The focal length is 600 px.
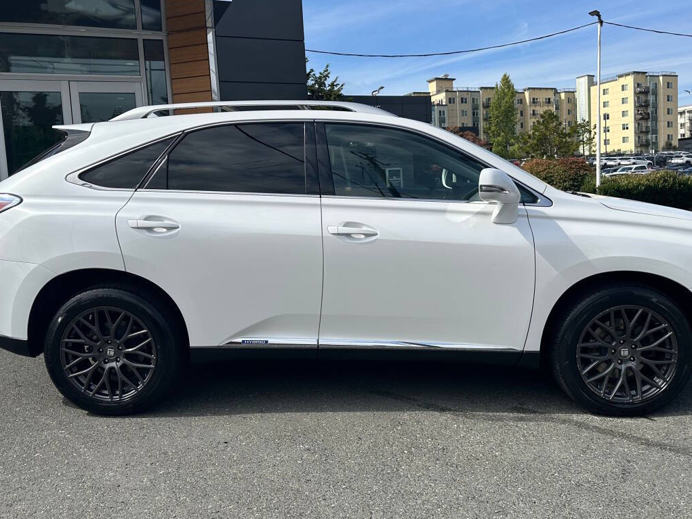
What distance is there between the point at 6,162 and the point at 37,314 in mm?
6044

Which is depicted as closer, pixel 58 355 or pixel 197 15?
pixel 58 355

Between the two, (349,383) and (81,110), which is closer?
(349,383)

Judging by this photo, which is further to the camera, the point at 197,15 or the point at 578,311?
the point at 197,15

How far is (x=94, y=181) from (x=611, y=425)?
10.8ft

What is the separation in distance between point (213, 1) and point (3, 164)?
3764 mm

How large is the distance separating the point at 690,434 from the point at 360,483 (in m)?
1.83

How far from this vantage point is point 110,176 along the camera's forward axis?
3543mm

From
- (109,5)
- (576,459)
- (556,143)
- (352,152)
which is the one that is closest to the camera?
(576,459)

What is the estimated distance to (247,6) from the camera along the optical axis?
907 cm

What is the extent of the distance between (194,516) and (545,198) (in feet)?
8.01

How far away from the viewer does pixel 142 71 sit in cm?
896

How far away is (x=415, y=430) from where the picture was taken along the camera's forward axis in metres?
3.33

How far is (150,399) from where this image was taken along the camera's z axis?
3.53 m

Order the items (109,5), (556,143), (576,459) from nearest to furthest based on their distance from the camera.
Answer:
(576,459), (109,5), (556,143)

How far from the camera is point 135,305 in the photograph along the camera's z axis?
3.41 metres

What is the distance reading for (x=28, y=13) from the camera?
823 centimetres

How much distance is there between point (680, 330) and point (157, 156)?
315 centimetres

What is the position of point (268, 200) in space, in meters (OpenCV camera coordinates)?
(-0.45, -0.34, 3.44)

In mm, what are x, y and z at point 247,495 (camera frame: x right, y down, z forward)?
(-440, 1060, 2724)

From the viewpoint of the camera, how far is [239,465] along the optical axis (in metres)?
2.99

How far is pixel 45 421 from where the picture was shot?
3.60 metres

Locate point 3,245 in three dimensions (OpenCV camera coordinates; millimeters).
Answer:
(-1953, -81, 3458)
